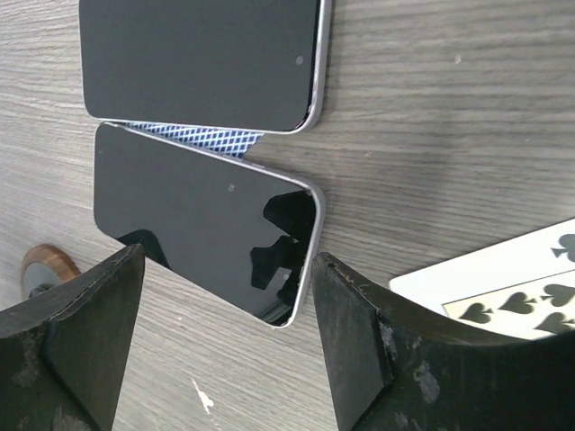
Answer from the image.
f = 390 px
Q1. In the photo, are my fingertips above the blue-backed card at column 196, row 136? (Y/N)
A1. N.

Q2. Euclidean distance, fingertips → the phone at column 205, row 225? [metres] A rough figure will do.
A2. Approx. 0.05 metres.

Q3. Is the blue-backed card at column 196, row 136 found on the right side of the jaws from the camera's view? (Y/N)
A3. N.

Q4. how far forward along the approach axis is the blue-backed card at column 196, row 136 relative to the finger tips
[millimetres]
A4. Approx. 72 millimetres.

